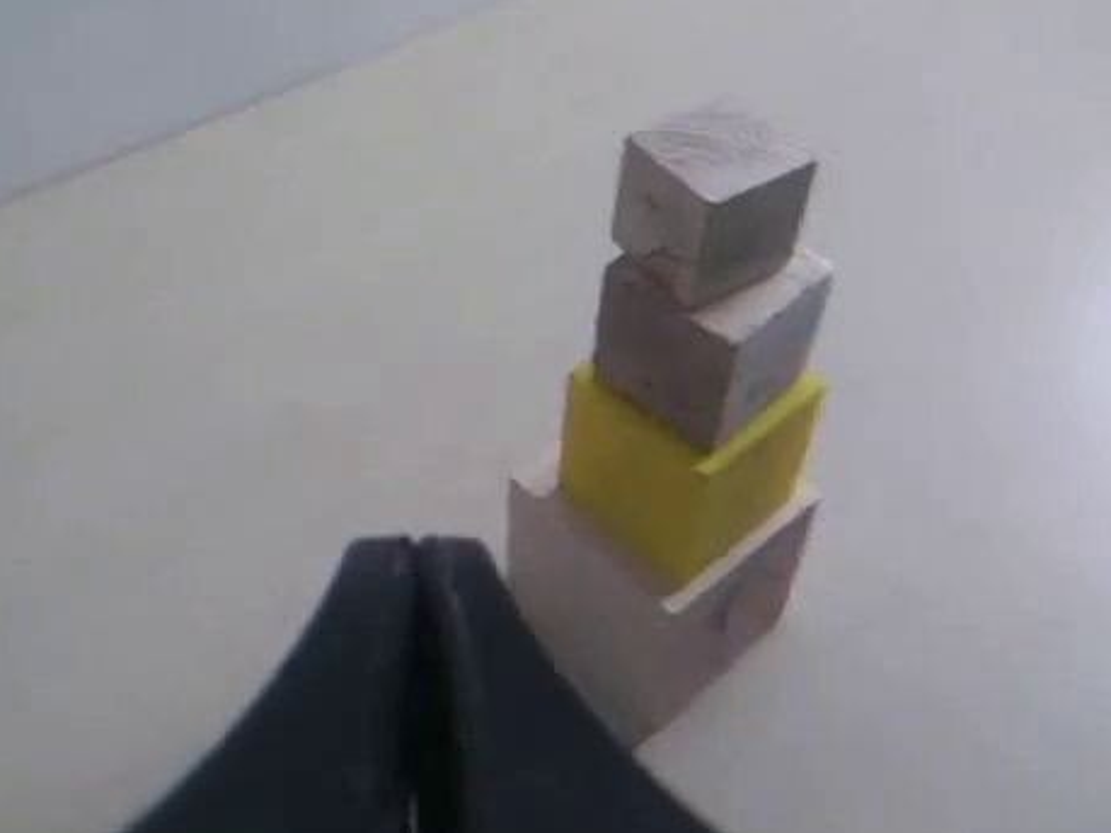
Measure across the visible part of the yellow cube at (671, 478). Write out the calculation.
Physical size ≈ 8.0 cm
Endpoints: (559, 473), (794, 484)
Apparent size = √((794 − 559)² + (484 − 473)²) = 235 px
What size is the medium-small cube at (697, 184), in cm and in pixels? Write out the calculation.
Physical size ≈ 6.0 cm
Endpoints: (637, 132), (786, 263)
Apparent size = √((786 − 637)² + (263 − 132)²) = 198 px
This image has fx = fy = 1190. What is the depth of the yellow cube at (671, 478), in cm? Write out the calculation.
Depth = focal length × physical size ÷ apparent size = 1190 × 8.0 ÷ 235 = 40.5 cm
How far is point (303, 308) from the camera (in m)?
0.63
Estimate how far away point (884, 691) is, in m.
0.46
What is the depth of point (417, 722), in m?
0.10
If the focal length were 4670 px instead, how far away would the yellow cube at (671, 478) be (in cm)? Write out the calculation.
Depth = focal length × physical size ÷ apparent size = 4670 × 8.0 ÷ 235 = 159.0 cm
